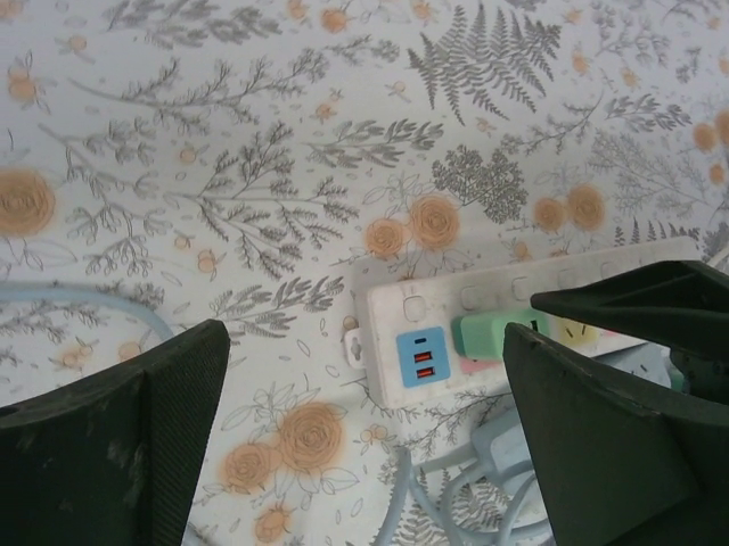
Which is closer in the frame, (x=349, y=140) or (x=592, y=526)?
(x=592, y=526)

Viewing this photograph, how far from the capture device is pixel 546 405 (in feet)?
0.371

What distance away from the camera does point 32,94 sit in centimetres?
25.5

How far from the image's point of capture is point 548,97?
1.239ft

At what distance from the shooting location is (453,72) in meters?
0.349

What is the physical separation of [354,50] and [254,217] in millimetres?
146

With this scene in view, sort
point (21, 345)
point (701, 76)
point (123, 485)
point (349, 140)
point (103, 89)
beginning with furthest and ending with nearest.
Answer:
1. point (701, 76)
2. point (349, 140)
3. point (103, 89)
4. point (21, 345)
5. point (123, 485)

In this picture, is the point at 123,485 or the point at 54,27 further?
the point at 54,27

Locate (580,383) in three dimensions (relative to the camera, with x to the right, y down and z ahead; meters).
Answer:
(0.047, 0.024, 0.095)

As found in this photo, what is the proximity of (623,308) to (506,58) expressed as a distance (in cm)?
24.8

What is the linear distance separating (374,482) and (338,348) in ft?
0.306

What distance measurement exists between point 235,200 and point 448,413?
0.684 feet

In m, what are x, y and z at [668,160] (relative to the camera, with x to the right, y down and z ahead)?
(0.291, -0.107, 0.417)

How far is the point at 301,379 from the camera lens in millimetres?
289

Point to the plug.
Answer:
(497, 332)

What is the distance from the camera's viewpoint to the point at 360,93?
1.054ft

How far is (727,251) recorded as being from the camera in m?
0.429

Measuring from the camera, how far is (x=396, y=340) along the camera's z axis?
0.280m
